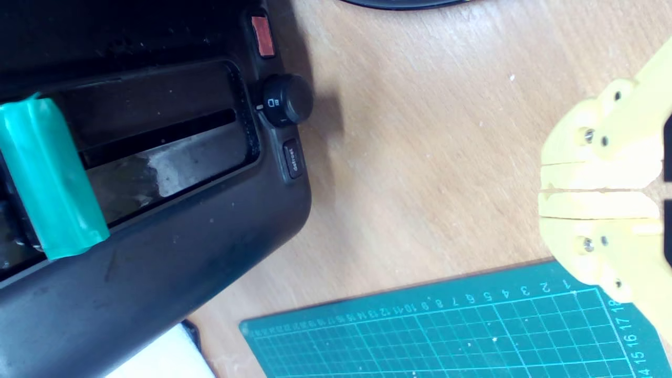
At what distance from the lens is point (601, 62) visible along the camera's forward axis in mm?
228

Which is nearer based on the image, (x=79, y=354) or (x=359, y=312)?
(x=79, y=354)

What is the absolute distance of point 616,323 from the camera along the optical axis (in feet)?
0.89

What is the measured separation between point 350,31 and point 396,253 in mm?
193

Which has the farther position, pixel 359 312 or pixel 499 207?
pixel 359 312

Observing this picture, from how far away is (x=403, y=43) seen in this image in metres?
0.29

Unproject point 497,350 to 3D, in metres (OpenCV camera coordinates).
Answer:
(0.147, 0.129, 0.332)

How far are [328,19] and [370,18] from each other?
0.04 m

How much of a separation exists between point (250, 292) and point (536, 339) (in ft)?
1.07

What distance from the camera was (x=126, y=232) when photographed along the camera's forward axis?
20.3cm

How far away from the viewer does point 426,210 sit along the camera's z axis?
0.32m

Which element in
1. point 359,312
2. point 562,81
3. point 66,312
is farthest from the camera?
point 359,312

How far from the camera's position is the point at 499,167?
0.28m

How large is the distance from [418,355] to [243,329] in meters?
0.26

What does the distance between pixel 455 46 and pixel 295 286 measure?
0.30 m

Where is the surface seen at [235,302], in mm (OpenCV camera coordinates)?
(-120, 141, 529)

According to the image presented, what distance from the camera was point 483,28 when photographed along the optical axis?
0.26m

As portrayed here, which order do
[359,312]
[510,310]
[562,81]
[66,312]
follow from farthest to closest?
[359,312] → [510,310] → [562,81] → [66,312]

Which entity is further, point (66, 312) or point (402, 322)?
point (402, 322)

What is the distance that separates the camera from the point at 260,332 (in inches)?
20.24

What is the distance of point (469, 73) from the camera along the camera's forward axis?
26.9 cm

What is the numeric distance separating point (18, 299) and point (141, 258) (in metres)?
0.06

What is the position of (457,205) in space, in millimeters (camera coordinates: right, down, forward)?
(105, 6, 308)
